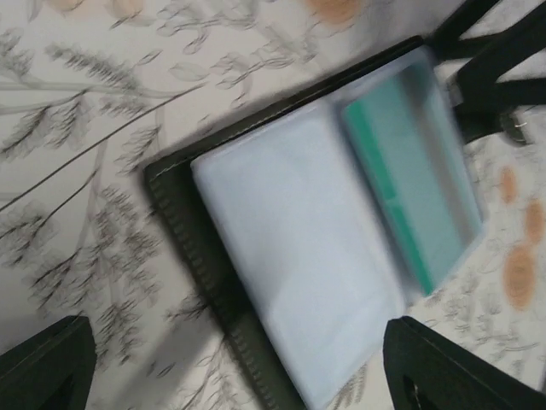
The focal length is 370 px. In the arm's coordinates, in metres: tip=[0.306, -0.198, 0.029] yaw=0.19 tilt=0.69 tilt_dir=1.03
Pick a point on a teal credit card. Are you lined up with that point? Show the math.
Teal credit card: at (403, 134)
Going straight down, the gripper lands at: (202, 318)
Gap right in the image: about 0.083 m
Gap up in the image: about 0.065 m
Image right, in the arm's axes = (cos(yaw), sin(yaw)) = (cos(0.19), sin(0.19)) = (0.982, 0.189)
Image up, in the arm's axes = (-sin(yaw), cos(yaw)) = (-0.189, 0.982)
Move = gap right * image right + gap up * image up = 0.083 * (0.982, 0.189) + 0.065 * (-0.189, 0.982) = (0.069, 0.080) m
New position = tip + move = (0.306, -0.198) + (0.069, 0.080) = (0.375, -0.118) m
Length of the move = sqrt(0.069^2 + 0.080^2) = 0.106 m
Lined up (within 0.02 m)? 0.106 >= 0.02, so no
